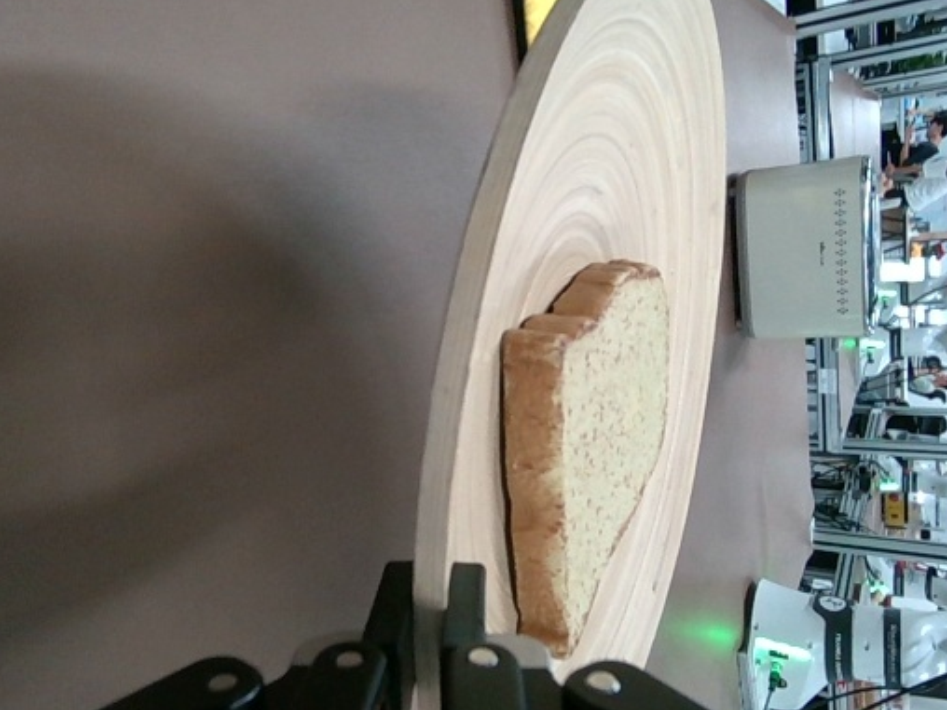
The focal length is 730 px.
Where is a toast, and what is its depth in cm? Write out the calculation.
Location: (593, 444)
Endpoints: (584, 269), (584, 628)
Size in pixels = 628 − 269 = 359 px
True size ≈ 12.7 cm
Depth = focal length × true size / size in pixels = 730 × 12.7 / 359 = 25.8 cm
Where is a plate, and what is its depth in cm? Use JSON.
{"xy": [603, 148], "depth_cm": 24.1}
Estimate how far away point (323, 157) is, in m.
0.348
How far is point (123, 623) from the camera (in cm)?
26.1
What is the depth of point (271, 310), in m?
0.321
